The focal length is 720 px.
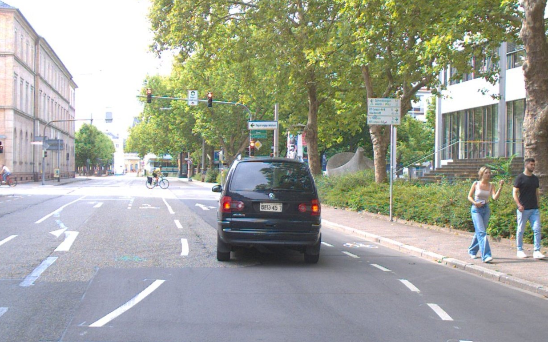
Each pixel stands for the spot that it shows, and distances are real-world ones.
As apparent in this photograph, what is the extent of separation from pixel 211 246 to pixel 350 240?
12.3ft

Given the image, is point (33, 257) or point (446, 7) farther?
point (446, 7)

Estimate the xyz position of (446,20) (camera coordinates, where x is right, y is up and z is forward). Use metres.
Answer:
(4.22, 3.50, 17.47)

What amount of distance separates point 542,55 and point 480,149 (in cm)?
2417

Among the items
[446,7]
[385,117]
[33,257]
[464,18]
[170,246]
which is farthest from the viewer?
[385,117]

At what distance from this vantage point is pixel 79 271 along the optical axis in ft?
34.4

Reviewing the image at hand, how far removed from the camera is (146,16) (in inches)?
1337

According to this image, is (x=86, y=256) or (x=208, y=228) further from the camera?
(x=208, y=228)

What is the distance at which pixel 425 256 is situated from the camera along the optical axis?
550 inches

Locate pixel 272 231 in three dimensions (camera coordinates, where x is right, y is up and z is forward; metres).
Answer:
(-0.03, -0.90, 11.25)

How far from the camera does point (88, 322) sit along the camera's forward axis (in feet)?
23.6

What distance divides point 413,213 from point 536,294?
10.5 metres

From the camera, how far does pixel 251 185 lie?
11514 mm

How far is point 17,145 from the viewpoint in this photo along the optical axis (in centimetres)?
6132

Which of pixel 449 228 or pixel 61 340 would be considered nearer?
pixel 61 340

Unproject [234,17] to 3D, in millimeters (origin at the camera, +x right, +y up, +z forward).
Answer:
(-2145, 7862, 38752)

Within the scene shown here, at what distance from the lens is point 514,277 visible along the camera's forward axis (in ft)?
35.4

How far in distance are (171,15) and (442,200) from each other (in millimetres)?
16421

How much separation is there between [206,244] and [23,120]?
54.2 metres

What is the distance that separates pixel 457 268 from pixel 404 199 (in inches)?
380

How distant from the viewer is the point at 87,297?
8528 millimetres

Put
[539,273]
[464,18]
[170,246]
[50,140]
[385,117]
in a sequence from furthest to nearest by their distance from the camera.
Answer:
[50,140], [385,117], [464,18], [170,246], [539,273]

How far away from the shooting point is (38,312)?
25.1ft
